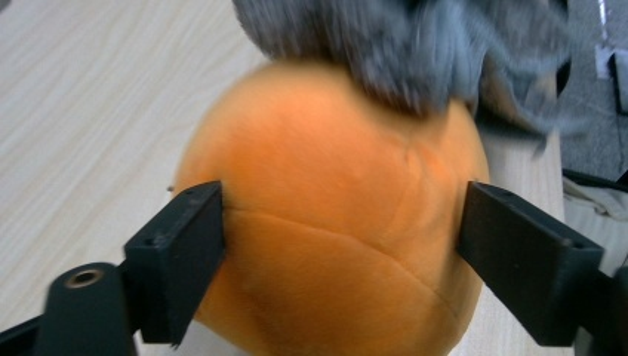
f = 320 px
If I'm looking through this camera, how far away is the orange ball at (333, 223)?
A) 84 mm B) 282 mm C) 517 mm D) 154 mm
A) 84 mm
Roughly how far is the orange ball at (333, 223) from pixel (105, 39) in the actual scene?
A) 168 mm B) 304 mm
B) 304 mm
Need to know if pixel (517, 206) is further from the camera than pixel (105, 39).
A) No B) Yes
A) No
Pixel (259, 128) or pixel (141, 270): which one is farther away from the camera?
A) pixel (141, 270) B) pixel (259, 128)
B) pixel (259, 128)
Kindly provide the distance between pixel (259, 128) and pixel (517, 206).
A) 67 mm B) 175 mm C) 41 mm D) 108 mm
A) 67 mm
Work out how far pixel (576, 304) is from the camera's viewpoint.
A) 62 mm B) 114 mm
A) 62 mm
